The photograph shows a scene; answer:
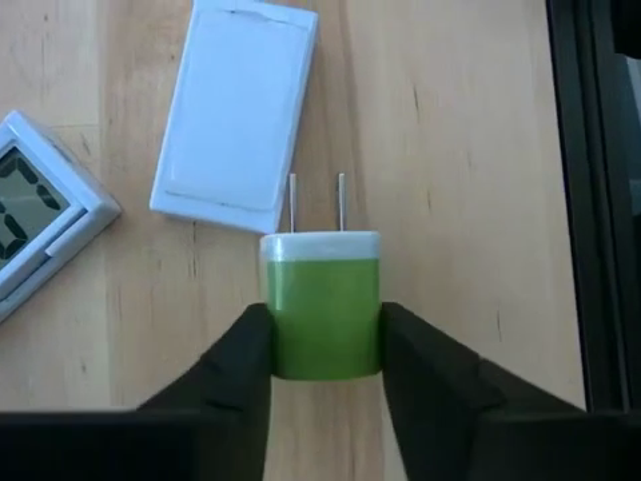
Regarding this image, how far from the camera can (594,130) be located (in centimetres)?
13.8

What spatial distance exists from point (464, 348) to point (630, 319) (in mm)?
84

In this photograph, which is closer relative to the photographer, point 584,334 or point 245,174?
point 245,174

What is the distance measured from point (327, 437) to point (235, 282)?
0.05 m

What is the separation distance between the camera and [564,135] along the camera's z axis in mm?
136

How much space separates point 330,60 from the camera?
130 millimetres

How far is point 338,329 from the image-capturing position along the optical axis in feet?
0.32

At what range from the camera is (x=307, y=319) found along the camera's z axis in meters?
0.10

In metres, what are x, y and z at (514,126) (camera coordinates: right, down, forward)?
(0.059, -0.035, 0.135)

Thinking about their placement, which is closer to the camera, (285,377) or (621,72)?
(285,377)

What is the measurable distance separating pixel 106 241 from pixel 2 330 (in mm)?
38

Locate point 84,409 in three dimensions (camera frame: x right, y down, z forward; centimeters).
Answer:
(-6.7, 4.8, 11.6)

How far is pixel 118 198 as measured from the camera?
12.0cm

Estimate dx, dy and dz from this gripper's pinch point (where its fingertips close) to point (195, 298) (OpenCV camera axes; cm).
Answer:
(-3.8, -0.3, 1.2)

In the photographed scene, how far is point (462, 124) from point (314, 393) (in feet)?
0.30

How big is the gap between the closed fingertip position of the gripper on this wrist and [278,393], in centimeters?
3.1

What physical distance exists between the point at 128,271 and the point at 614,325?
0.14 metres

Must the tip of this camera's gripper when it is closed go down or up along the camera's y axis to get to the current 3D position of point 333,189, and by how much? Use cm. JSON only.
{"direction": "up", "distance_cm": 3.5}

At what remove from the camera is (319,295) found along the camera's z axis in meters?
0.10

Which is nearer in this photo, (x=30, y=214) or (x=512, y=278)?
(x=30, y=214)

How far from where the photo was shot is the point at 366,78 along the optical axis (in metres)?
0.13

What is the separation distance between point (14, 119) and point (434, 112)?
116 millimetres

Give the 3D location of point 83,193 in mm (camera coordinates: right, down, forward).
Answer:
(-60, -12, 106)

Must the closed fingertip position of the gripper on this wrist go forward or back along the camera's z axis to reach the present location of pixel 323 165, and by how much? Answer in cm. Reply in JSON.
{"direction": "forward", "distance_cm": 1.8}

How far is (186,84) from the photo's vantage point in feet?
0.36
